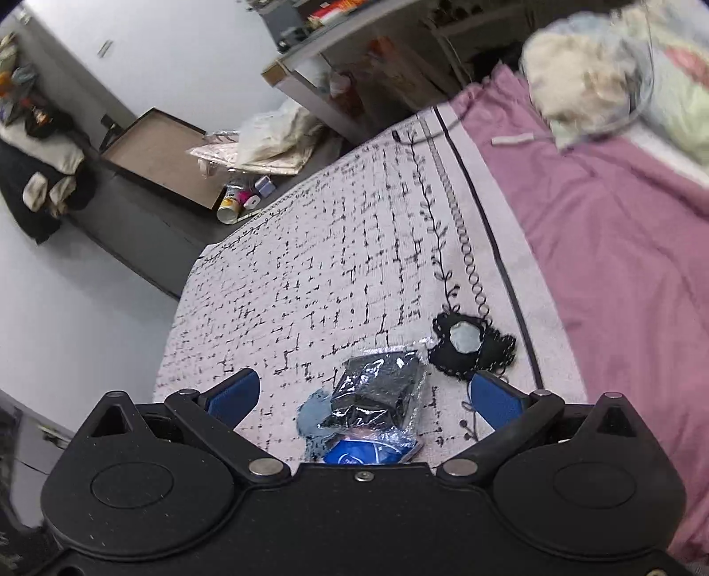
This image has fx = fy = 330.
Question: Checking: how far is the spot at 422,145 from my camera right now? Use a full sentence.
Answer: From the viewpoint of this photo, the spot at 422,145 is 0.450 m away.

Question: Checking: how far is the spot at 249,421 from my camera right now? Use a full sentence.
Answer: From the viewpoint of this photo, the spot at 249,421 is 0.361 m away.

Question: Checking: how far is the spot at 272,295 from my camera right now? Use a full sentence.
Answer: From the viewpoint of this photo, the spot at 272,295 is 0.466 m away.

